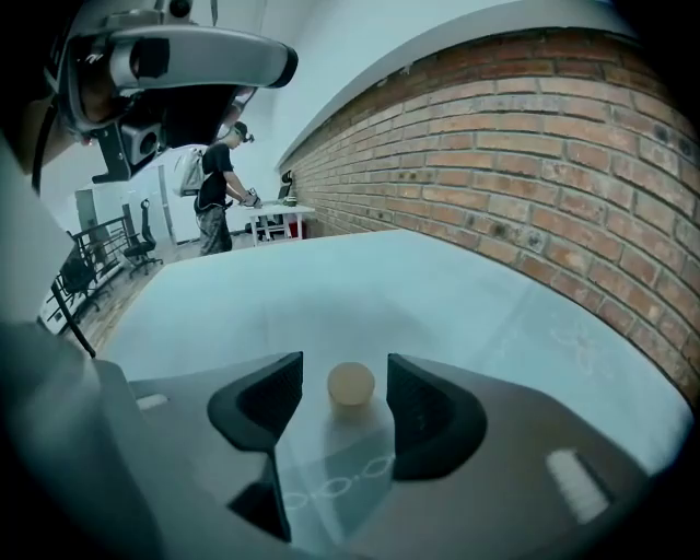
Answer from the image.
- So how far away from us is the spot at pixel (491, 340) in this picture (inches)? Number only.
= 6.2
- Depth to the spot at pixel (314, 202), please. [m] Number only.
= 1.568
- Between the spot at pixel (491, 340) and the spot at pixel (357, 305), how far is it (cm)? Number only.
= 17.7
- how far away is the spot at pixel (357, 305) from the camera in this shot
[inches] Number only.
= 8.5
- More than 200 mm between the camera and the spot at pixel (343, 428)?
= no
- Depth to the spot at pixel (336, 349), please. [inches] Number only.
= 6.1
